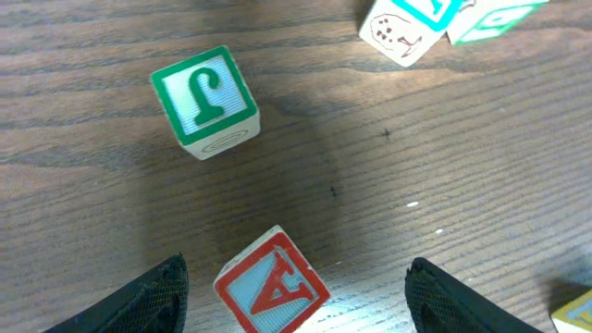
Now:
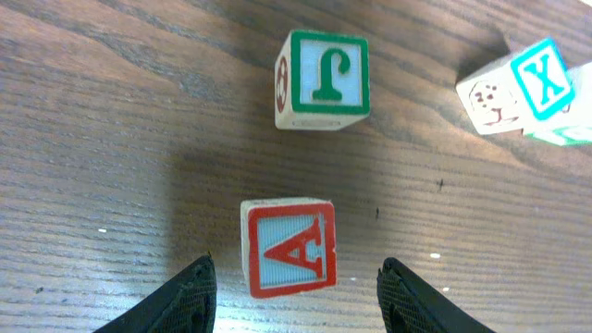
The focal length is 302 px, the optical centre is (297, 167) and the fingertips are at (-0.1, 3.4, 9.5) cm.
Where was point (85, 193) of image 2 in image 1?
[61, 297]
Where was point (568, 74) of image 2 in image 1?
out of view
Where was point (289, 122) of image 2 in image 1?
[200, 152]
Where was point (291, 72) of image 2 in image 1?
[167, 111]
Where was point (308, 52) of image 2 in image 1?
[174, 85]
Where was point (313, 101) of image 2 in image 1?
[198, 127]
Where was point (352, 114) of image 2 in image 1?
[242, 119]
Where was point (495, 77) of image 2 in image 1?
[379, 10]
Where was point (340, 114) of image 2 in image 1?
[230, 125]
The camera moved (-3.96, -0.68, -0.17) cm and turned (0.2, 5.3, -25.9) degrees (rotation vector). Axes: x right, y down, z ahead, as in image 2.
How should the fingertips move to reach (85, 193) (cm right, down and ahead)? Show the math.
Match in image 1: (61, 297)
Lens distortion: small
With the camera's turn undone = (61, 297) rotated by (-0.2, -5.3, 25.9) degrees = (-25, 177)
Shift in x = -25 - 85 = -110 px
Pixels from centre = -25 - 297 = -322 px
Depth = (focal length * move right - pixels from centre * move ahead) / shift = (302 * (-3.96) - (-322) * (-0.17)) / (-110) = (-1195.92 - 54.74) / (-110) = -1250.66 / (-110) = 11.4 cm
Right of the camera = (x - centre x) * depth / focal length = (85 - 297) * 11.4 / 302 = -8.0 cm
Down from the camera = (y - centre y) * depth / focal length = (193 - 167) * 11.4 / 302 = 1.0 cm
Offset = (right, down, depth) - fingertips = (-8.0, 1.0, 11.4) - (-0.1, 3.4, 9.5) = (-7.9, -2.4, 1.9) cm
Would closing now pinch that exact spot? no
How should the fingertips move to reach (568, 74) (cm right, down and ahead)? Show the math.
Match in image 1: out of view, so can't triangulate
Depth by eye: about 14.1 cm
Right of the camera: about 12.8 cm
Down from the camera: about -4.4 cm
Offset = (right, down, depth) - fingertips = (12.8, -4.4, 14.1) - (-0.1, 3.4, 9.5) = (12.9, -7.8, 4.6) cm
Would closing now pinch that exact spot? no
